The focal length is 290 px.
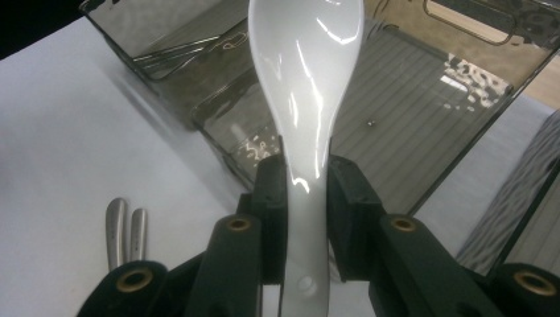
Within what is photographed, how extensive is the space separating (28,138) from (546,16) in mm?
498

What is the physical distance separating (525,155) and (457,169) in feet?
0.20

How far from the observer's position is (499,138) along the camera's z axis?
0.844ft

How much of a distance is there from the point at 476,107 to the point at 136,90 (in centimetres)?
35.7

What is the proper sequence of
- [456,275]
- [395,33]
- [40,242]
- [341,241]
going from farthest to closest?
[395,33] → [40,242] → [341,241] → [456,275]

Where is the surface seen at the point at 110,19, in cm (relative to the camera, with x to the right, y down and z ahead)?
(-18.3, -15.0, 30.7)

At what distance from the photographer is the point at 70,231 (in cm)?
25.3

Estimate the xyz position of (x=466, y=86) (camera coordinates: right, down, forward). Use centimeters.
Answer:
(18.7, -7.2, 28.5)

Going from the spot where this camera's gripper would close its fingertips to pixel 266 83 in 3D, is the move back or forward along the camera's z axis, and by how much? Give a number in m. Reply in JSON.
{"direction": "back", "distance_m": 0.025}

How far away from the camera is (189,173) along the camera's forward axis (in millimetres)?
270

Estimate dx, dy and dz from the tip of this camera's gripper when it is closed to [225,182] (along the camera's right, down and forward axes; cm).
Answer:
(-5.8, 1.6, 14.9)

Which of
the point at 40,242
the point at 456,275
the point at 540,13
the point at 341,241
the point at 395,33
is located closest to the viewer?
the point at 456,275

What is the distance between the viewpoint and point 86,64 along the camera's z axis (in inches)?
14.03

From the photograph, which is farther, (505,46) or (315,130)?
(505,46)

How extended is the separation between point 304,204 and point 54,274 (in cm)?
26.0

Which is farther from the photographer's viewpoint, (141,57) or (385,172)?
(141,57)

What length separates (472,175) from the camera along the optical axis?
0.24m

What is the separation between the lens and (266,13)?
90 mm

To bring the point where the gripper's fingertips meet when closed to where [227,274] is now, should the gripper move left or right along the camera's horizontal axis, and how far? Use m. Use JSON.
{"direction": "left", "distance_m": 0.018}

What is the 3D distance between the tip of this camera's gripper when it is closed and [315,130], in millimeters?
31

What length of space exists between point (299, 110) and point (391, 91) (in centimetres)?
23.7

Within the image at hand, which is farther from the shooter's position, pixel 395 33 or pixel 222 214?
pixel 395 33

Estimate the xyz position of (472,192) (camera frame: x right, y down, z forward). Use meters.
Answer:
(0.160, 0.028, 0.237)

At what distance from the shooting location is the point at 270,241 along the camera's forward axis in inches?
2.71

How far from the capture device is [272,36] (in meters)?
0.09

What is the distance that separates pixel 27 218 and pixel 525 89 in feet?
1.61

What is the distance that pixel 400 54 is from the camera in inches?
12.28
